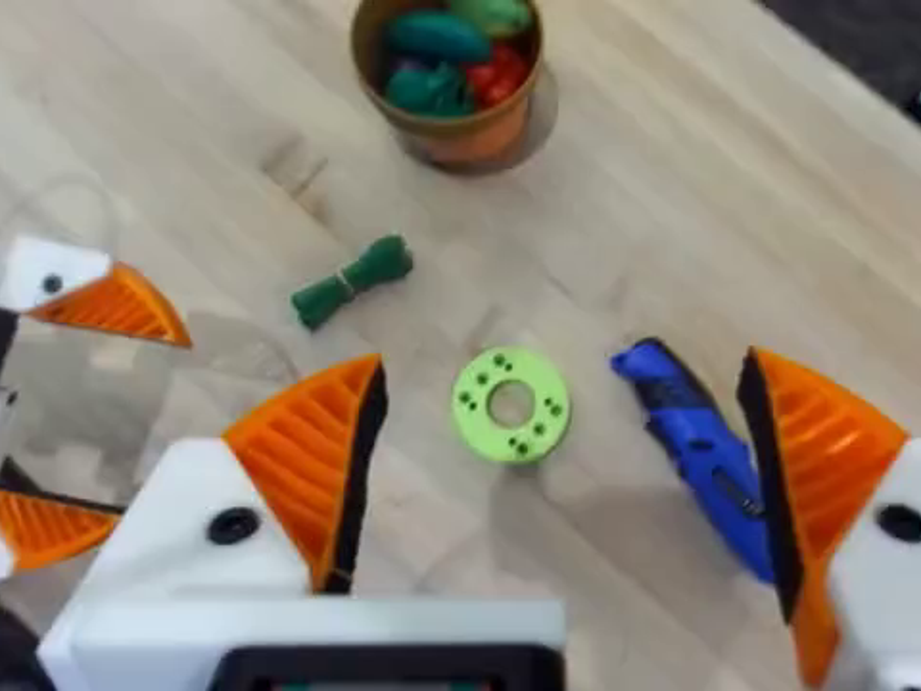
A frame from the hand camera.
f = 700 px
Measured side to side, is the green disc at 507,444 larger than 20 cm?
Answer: Nope.
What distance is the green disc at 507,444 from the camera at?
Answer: 52.2 cm.
